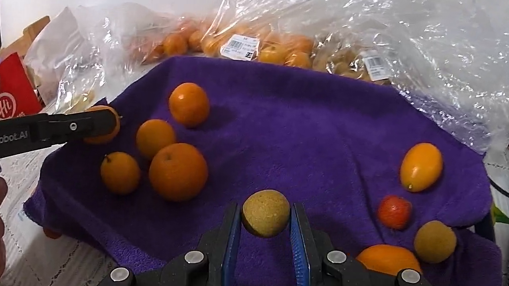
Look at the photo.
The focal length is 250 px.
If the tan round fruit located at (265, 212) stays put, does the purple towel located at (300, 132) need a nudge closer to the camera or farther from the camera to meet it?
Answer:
Closer.
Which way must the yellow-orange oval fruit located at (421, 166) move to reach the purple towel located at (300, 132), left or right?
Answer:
Left.
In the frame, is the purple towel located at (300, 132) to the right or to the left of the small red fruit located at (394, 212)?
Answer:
Left.
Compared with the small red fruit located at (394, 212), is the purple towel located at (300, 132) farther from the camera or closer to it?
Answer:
Farther.
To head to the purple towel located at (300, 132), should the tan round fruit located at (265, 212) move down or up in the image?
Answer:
Up.
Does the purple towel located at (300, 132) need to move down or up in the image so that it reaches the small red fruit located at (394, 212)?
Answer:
Down.
